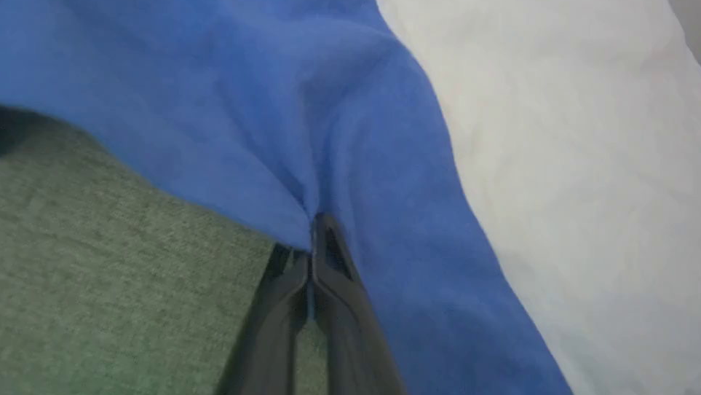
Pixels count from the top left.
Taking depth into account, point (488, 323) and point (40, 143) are 15 centimeters apart.
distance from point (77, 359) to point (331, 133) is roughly 10 centimeters
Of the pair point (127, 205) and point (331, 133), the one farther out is point (331, 133).
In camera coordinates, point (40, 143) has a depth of 9 centimeters.
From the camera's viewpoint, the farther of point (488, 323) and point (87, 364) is point (488, 323).
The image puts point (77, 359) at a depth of 9 centimeters.
